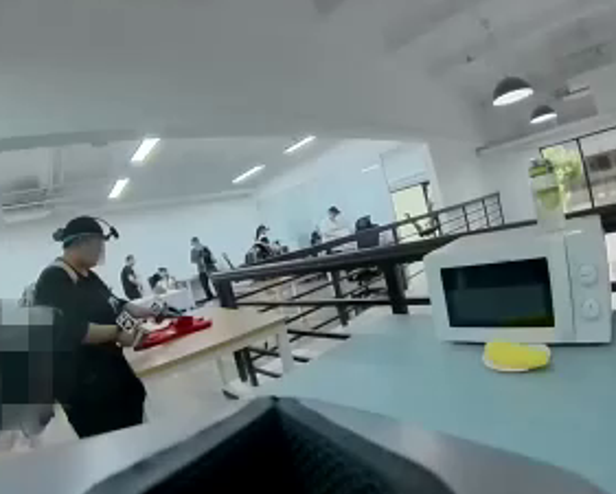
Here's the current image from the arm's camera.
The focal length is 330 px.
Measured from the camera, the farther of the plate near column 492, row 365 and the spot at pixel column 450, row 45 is the spot at pixel column 450, row 45.
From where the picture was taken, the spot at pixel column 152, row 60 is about 7.1 feet away.
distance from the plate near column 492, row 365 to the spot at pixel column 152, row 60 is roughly 9.1 feet
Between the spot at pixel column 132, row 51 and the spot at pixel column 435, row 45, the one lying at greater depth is the spot at pixel column 435, row 45.
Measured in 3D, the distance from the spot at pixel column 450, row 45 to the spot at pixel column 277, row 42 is 9.9 feet.
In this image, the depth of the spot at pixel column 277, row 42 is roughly 9.9 feet.
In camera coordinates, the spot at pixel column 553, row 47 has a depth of 14.5 feet.
